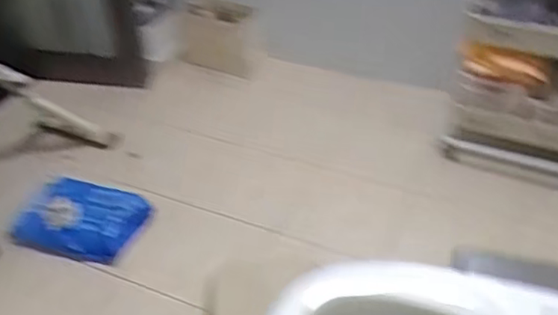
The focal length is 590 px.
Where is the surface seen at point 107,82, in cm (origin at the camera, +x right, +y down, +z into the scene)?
(-72.6, -31.7, 251.5)

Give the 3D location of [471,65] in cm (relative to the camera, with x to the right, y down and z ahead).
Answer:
(54.2, -25.8, 166.1)

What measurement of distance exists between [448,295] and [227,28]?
158.2 cm

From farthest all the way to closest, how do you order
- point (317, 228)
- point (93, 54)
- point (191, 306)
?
1. point (93, 54)
2. point (317, 228)
3. point (191, 306)

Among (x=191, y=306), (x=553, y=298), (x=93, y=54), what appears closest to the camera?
(x=553, y=298)

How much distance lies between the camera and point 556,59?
1566 mm

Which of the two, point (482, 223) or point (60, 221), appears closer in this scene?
point (482, 223)

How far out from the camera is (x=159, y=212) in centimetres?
184.0

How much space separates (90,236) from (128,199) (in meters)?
0.161

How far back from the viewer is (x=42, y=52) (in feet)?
8.612

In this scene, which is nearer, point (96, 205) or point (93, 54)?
point (96, 205)

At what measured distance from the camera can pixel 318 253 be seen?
64.17 inches

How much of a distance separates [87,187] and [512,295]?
1317 mm

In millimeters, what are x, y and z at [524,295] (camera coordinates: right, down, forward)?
(396, 222, 949)

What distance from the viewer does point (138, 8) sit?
2528mm

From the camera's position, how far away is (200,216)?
1.821 metres

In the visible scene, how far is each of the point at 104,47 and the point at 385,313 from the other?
1.810 metres

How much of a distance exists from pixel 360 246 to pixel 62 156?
1.099 metres

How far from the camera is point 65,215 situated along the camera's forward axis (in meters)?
1.732

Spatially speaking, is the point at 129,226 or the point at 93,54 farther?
the point at 93,54

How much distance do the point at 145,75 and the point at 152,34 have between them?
0.600 ft

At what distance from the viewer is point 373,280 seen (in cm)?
102.6

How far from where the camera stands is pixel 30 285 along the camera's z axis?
1626 millimetres
